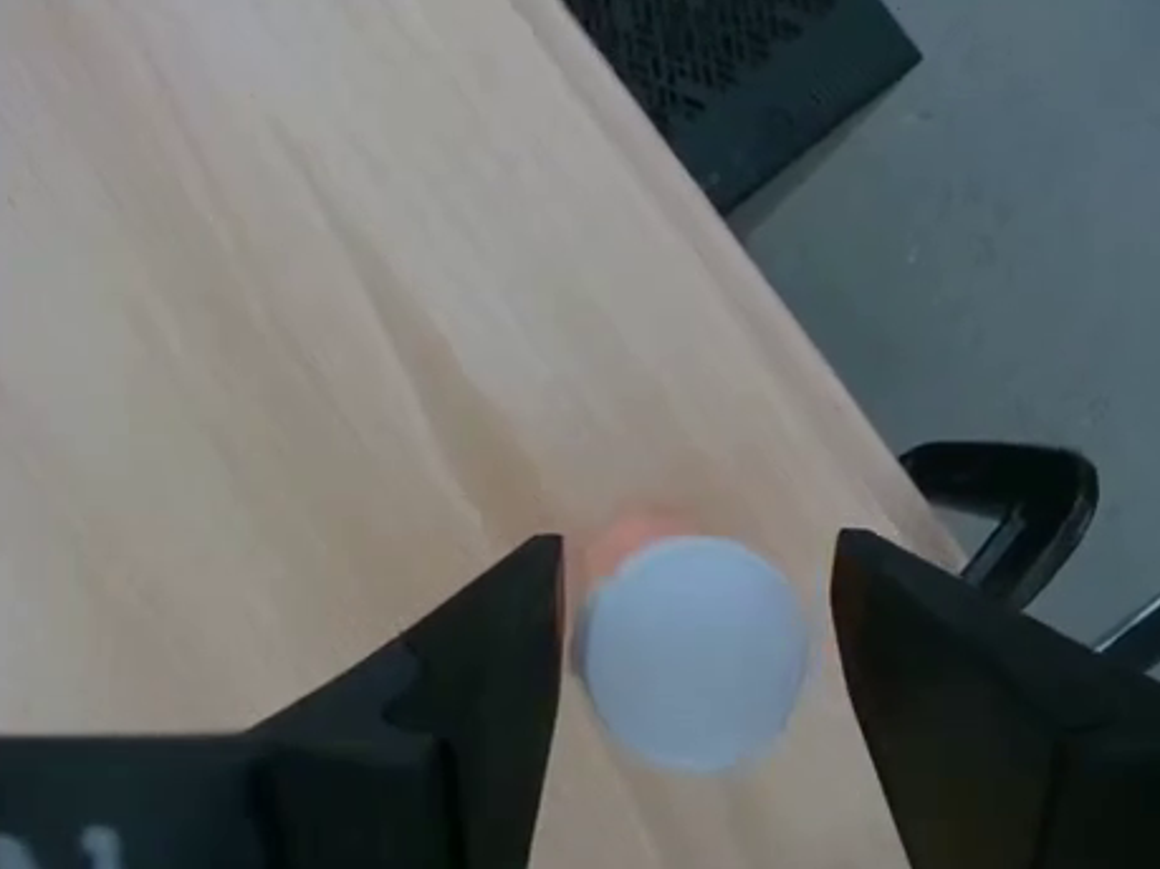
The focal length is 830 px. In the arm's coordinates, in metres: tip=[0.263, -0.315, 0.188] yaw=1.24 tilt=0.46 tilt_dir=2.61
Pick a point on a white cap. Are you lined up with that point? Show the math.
White cap: at (602, 665)
Where the gripper would land: (703, 571)
Gap right in the image ≈ -0.014 m
Gap up in the image ≈ -0.009 m
Image right, in the arm's axes = (cos(yaw), sin(yaw)) = (cos(1.24), sin(1.24)) = (0.325, 0.946)
Image up, in the arm's axes = (-sin(yaw), cos(yaw)) = (-0.946, 0.325)
Move = gap right * image right + gap up * image up = -0.014 * (0.325, 0.946) + (-0.009) * (-0.946, 0.325) = (0.004, -0.016) m
Goal = tip + move = (0.263, -0.315) + (0.004, -0.016) = (0.267, -0.331) m
Length of the move = sqrt(0.004^2 + (-0.016)^2) = 0.016 m
Lined up (within 0.02 m)? 0.016 < 0.02, so yes
